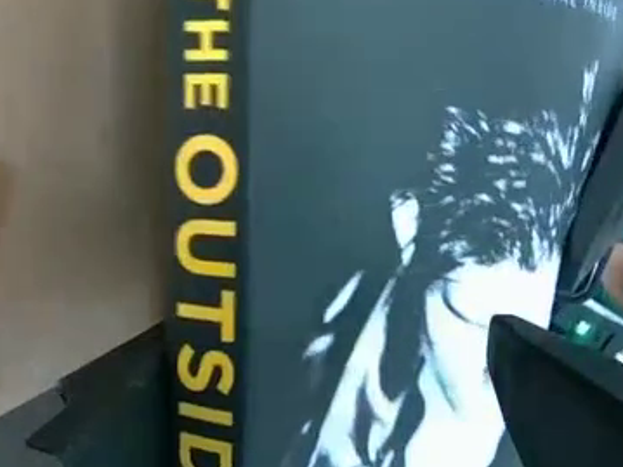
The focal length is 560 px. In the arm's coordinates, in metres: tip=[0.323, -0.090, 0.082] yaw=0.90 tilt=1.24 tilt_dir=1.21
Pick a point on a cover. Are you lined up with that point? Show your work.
Cover: at (375, 148)
Where the gripper would land, going straight down: (345, 337)
Gap right in the image ≈ -0.010 m (measured parallel to the ground, though from here the point appears right of the landing spot)
Gap up in the image ≈ 0.035 m
Image right, in the arm's axes = (cos(yaw), sin(yaw)) = (cos(0.90), sin(0.90)) = (0.622, 0.783)
Image up, in the arm's axes = (-sin(yaw), cos(yaw)) = (-0.783, 0.622)
Move = gap right × image right + gap up × image up = -0.010 × (0.622, 0.783) + 0.035 × (-0.783, 0.622) = (-0.034, 0.014) m
Goal = tip + move = (0.323, -0.090) + (-0.034, 0.014) = (0.289, -0.076) m
Length of the move = √((-0.034)² + 0.014²) = 0.037 m
Lined up (within 0.02 m)? 0.037 ≥ 0.02, so no
